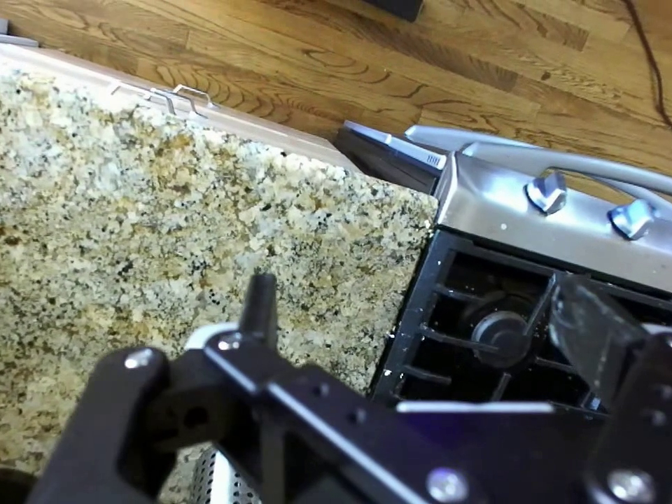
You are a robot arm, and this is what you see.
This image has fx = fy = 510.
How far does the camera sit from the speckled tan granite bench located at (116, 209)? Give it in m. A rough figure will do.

Roughly 0.57 m from the viewpoint.

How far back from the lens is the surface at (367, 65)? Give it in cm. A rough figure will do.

147 cm, roughly.

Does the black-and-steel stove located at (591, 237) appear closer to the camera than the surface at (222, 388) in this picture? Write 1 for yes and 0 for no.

0

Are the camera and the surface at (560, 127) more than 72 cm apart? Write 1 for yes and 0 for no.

1

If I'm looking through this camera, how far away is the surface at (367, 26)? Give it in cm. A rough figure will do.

Maybe 143 cm.

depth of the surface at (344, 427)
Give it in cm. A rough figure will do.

It's about 8 cm away.

